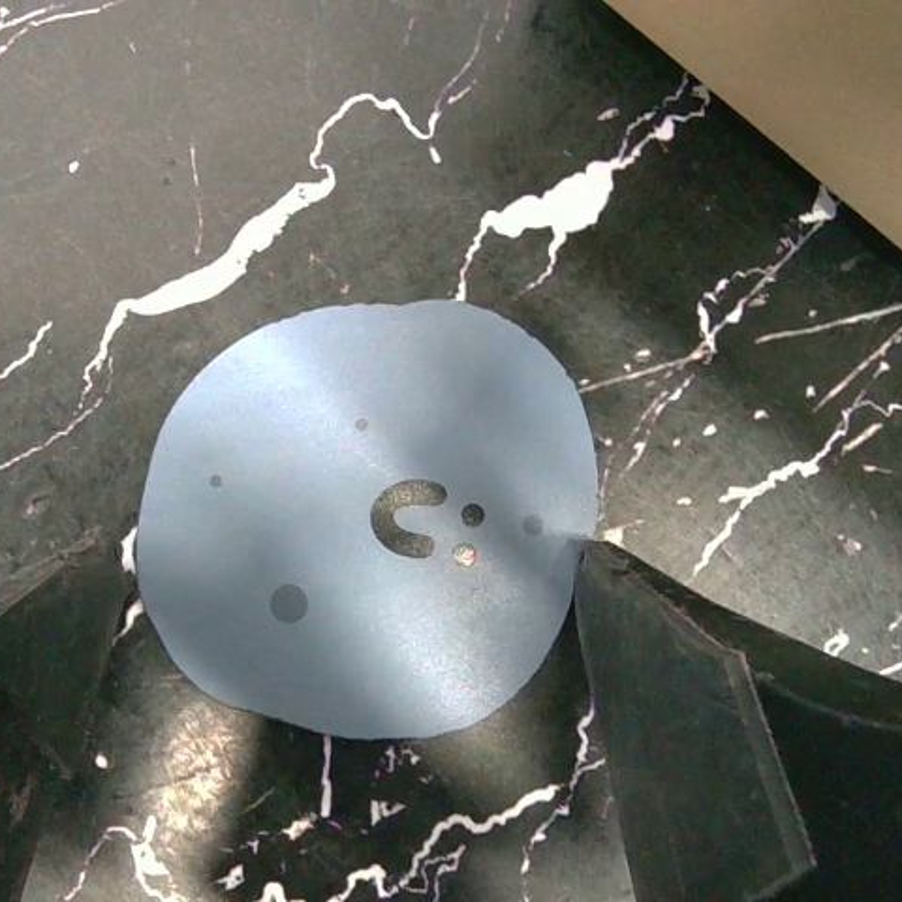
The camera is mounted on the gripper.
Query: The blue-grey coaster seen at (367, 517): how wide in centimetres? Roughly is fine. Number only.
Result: 9
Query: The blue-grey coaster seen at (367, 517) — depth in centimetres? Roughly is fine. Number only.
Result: 15
